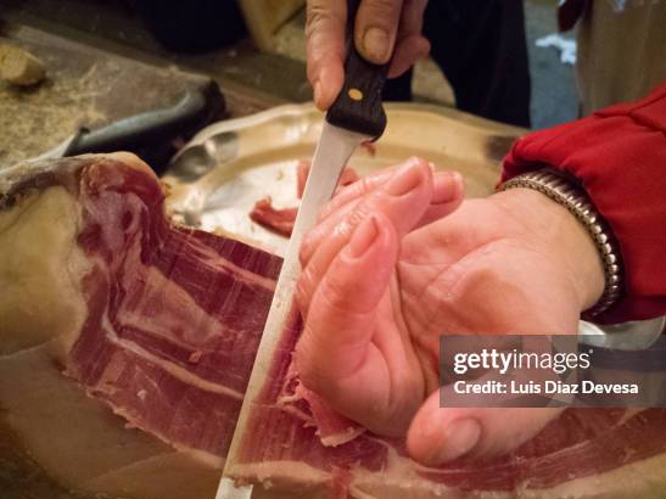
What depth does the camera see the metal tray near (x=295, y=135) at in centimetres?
The depth is 72.8 cm.
